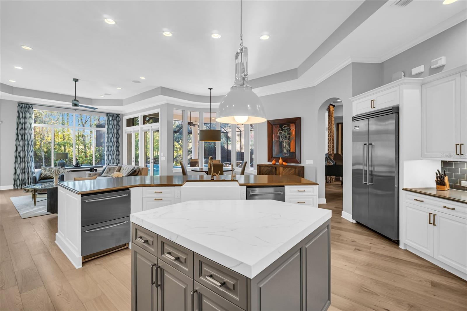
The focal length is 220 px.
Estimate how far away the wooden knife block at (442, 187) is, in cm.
266.4
